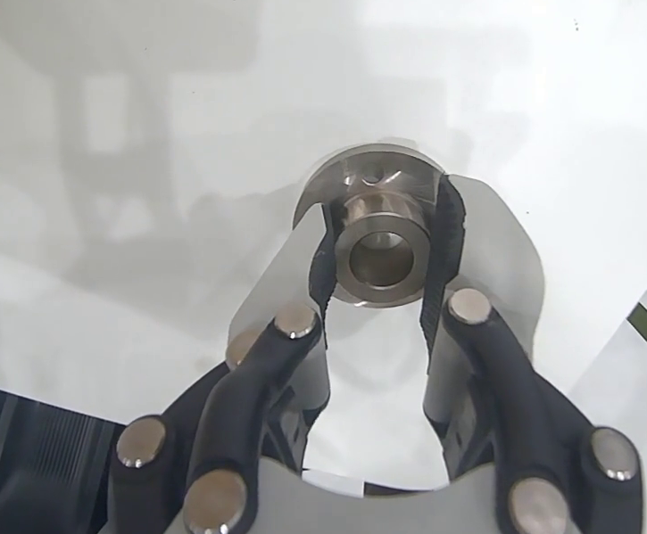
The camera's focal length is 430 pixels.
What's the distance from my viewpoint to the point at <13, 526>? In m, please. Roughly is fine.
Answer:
0.68
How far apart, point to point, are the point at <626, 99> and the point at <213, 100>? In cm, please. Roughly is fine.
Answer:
12
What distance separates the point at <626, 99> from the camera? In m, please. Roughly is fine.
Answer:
0.11
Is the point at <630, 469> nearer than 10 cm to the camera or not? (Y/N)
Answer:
Y.
